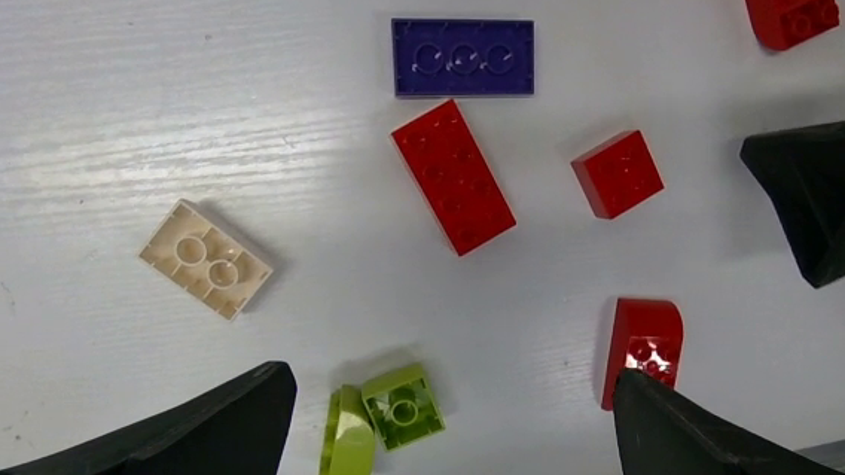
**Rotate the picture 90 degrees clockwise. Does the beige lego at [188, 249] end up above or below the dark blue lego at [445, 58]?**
Above

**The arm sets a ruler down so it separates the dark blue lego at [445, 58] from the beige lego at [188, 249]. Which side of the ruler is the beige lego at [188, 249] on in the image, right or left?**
Left

